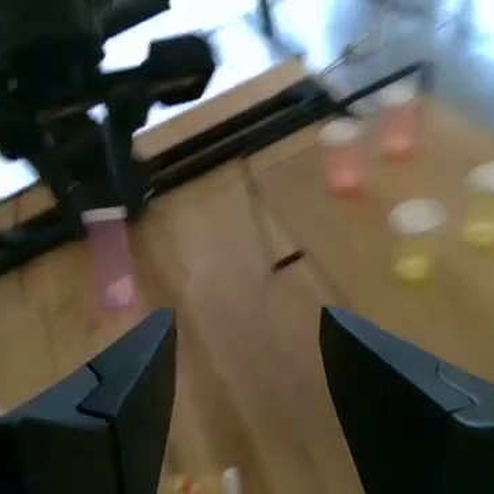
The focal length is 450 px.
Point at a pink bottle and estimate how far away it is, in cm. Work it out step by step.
Location: (104, 220)
Opposite edges: (103, 209), (118, 308)
Span in pixels = sqrt((118 - 103)^2 + (308 - 209)^2) = 100 px
Actual span ≈ 5.9 cm
Depth = focal length * actual span / span in pixels = 450 * 5.9 / 100 = 26.6 cm
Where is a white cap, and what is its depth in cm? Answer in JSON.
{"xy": [416, 217], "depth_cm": 27.5}
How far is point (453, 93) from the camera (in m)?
1.878
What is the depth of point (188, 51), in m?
0.267
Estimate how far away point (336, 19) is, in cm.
249.5
